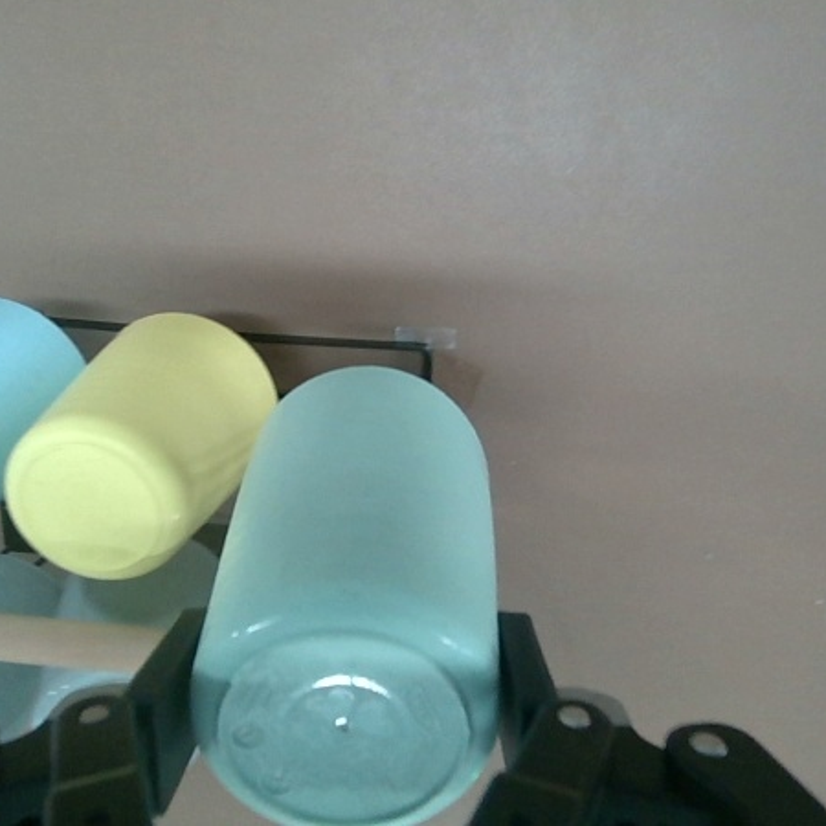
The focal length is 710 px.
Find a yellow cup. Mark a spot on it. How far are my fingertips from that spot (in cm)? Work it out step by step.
Where the fingertips would meet: pixel (359, 646), depth ~ 16.4 cm
Yellow cup: pixel (136, 441), depth ~ 20.7 cm
Ahead = object depth - fingertip depth = 20.7 - 16.4 = 4.3 cm
Right of the fingertips ~ -6.8 cm
Down from the fingertips ~ -4.4 cm
Straight-line distance = sqrt(ahead**2 + right**2 + down**2) = sqrt(4.3**2 + (-6.8)**2 + (-4.4)**2) = 9.2 cm
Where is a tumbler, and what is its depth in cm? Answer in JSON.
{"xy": [349, 551], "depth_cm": 13.1}
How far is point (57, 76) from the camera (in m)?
0.331
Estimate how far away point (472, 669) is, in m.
0.123
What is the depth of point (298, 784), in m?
0.127
